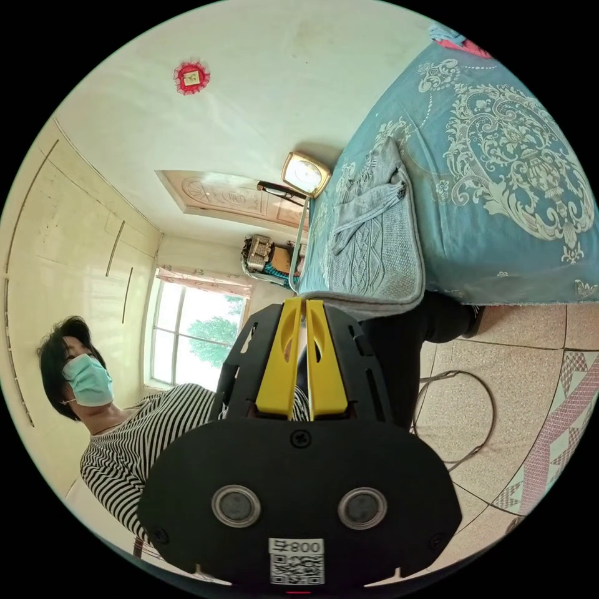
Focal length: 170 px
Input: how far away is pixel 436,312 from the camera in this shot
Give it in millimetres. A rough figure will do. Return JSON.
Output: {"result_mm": 362}
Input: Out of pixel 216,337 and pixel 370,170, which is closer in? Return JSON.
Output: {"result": "pixel 370,170"}
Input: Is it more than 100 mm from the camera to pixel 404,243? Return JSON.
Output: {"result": true}
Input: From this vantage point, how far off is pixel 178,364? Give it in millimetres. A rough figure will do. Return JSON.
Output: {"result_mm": 3231}
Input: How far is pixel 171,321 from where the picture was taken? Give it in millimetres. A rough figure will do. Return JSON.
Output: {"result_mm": 3179}
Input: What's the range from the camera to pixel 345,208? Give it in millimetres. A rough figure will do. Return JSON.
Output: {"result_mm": 720}
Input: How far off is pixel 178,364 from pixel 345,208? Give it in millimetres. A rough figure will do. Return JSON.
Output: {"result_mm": 4330}
